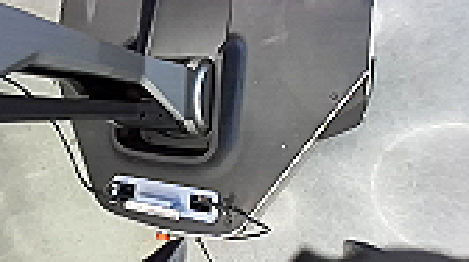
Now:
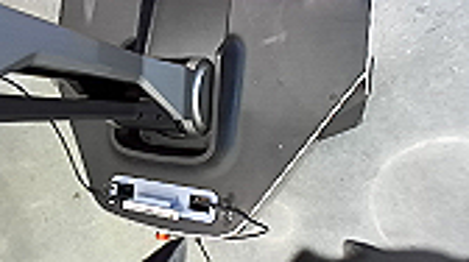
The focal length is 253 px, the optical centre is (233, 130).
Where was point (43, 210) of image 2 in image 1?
[42, 209]
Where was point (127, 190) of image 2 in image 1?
[128, 190]
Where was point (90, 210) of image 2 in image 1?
[91, 210]
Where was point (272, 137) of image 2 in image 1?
[274, 137]
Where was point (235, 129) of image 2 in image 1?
[237, 129]
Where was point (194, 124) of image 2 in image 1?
[195, 124]
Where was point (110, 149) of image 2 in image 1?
[111, 148]
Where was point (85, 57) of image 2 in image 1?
[87, 58]
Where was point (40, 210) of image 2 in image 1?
[39, 209]
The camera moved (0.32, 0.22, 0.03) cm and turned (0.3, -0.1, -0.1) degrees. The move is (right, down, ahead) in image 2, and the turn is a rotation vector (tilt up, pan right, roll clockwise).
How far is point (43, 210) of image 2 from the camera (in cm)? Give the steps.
In image 1: (42, 209)
Lens distortion: small
With the camera's turn undone = (42, 209) rotated by (-0.3, 0.1, 0.1) degrees = (42, 210)
Shift in x = 42 - 43 = -1 px, too small to triangulate
Estimated depth ~ 104.9 cm
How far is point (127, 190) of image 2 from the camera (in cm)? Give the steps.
In image 1: (128, 190)
Lens distortion: small
With the camera's turn undone = (128, 190) rotated by (-0.3, 0.1, 0.1) degrees = (128, 191)
Shift in x = 128 - 127 = 1 px, too small to triangulate
Estimated depth ~ 48.1 cm
